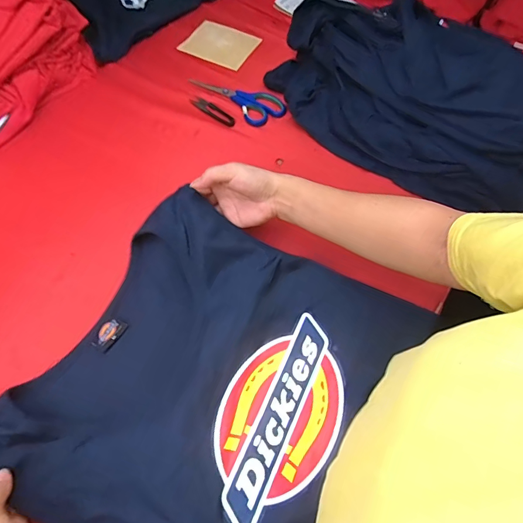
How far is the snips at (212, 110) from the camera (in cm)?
68.2
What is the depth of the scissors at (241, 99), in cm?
69.3
